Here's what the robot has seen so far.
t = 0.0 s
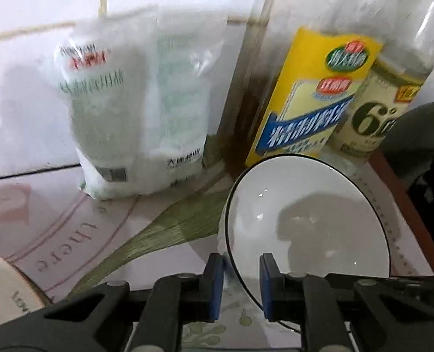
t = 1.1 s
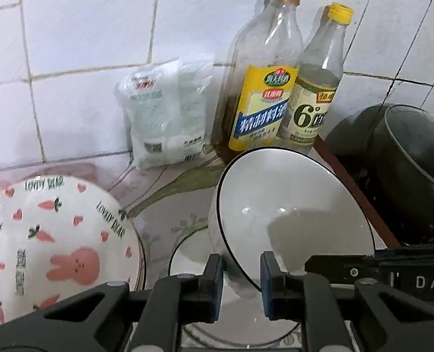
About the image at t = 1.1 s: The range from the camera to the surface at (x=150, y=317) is 0.074 m.
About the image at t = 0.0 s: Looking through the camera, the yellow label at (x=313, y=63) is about 0.178 m away.
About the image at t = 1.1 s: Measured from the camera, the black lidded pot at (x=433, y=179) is 0.369 m away.
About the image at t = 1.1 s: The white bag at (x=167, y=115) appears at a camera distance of 0.385 m.
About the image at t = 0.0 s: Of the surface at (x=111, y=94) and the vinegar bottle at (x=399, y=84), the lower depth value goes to the surface at (x=111, y=94).
